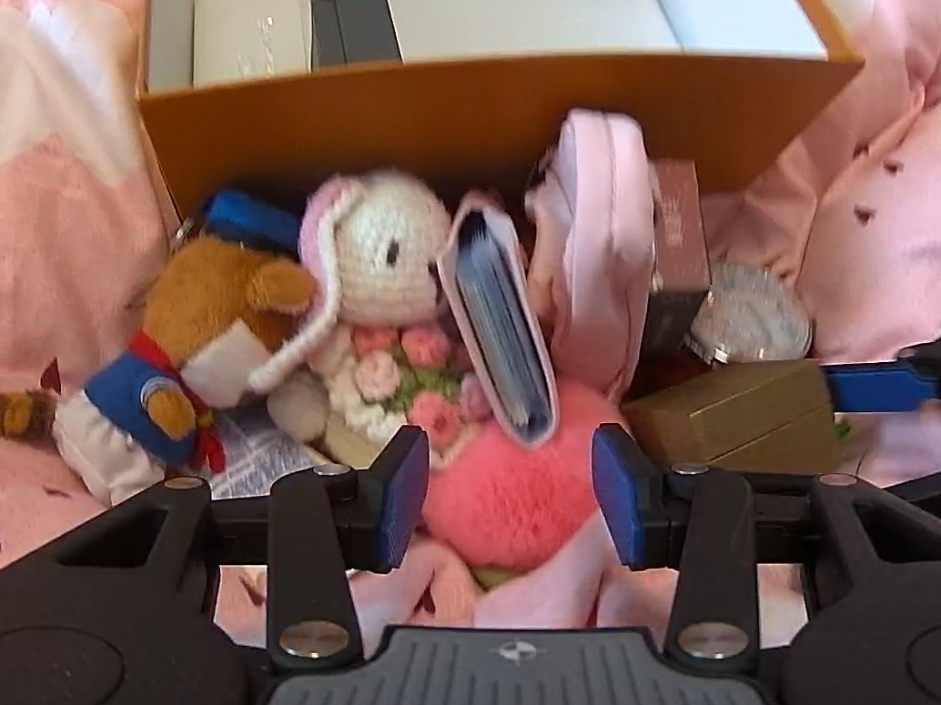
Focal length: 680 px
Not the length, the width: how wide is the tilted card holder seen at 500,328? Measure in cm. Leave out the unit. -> 2.4
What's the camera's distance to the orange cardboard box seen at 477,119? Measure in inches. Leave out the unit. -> 9.5
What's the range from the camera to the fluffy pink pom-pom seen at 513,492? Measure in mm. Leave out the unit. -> 213
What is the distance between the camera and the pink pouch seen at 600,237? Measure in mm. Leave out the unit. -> 206
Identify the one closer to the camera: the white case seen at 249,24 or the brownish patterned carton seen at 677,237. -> brownish patterned carton
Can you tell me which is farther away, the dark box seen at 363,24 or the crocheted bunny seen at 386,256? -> dark box
